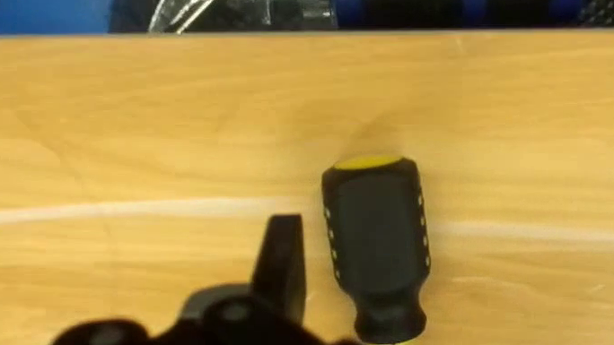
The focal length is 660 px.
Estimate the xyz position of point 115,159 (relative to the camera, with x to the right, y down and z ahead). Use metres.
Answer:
(-0.066, -0.004, 0.242)

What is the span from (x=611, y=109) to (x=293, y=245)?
0.14 meters

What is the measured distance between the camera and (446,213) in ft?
0.77

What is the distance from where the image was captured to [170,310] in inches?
9.93

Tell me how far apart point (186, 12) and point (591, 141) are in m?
0.20

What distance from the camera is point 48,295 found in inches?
10.05

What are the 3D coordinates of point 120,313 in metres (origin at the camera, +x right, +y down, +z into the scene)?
(-0.069, 0.053, 0.255)

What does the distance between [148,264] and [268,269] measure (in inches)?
5.24

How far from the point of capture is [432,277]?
240 mm

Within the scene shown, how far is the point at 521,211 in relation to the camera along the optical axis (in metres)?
0.23

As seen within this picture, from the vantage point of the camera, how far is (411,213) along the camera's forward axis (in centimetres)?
20.7

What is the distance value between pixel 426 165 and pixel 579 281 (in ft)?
0.24

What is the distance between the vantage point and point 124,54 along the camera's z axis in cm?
23.4

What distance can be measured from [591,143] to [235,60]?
127 millimetres

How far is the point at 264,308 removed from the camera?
0.11m

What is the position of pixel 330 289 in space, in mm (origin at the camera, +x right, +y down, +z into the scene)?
(9, 44, 242)

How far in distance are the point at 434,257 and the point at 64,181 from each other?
0.14 metres

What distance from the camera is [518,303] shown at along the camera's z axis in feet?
0.78
